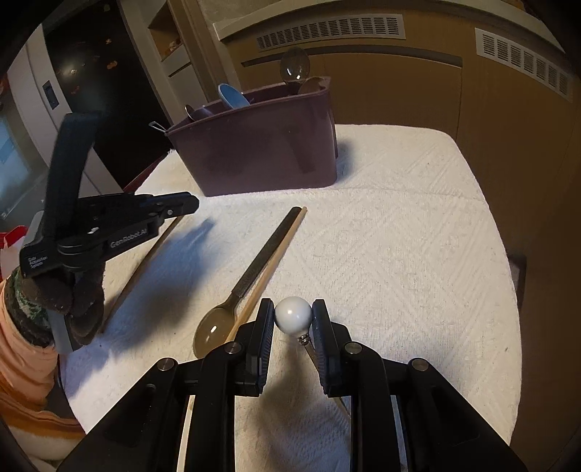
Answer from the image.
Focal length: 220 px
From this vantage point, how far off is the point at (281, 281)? Estimated at 0.178 m.
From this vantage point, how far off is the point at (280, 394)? Estimated at 0.124 m.
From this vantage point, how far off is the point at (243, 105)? Estimated at 0.188 m.
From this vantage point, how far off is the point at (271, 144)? Estimated at 0.201 m.
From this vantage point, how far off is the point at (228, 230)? Estimated at 0.230 m.
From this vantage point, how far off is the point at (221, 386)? Estimated at 0.055 m.
